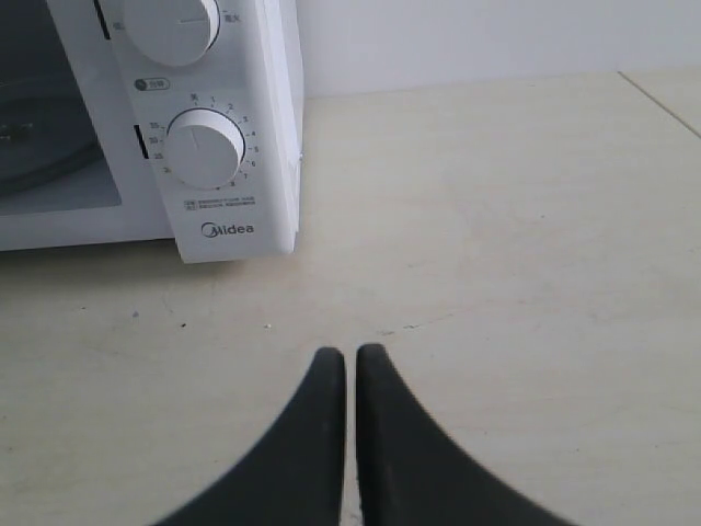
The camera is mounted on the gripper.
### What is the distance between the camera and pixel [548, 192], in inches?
~18.2 inches

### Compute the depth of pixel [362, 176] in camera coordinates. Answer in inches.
~19.7 inches

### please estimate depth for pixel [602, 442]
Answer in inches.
~10.9 inches

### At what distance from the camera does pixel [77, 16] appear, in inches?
~11.2 inches

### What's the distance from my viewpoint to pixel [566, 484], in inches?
~10.3 inches

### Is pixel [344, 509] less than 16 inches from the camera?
Yes

